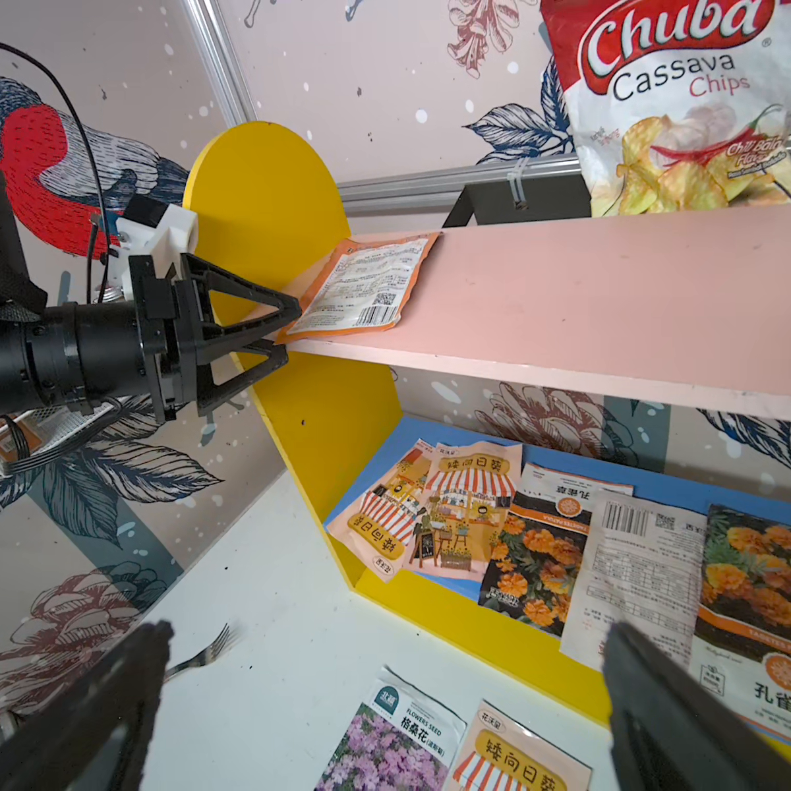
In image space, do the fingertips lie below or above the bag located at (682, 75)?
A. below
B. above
A
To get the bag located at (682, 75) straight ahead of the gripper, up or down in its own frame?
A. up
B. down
A
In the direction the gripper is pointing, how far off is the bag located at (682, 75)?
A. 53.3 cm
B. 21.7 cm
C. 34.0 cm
C
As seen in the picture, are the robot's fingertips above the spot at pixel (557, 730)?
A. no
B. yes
B
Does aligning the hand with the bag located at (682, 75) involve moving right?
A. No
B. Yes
B
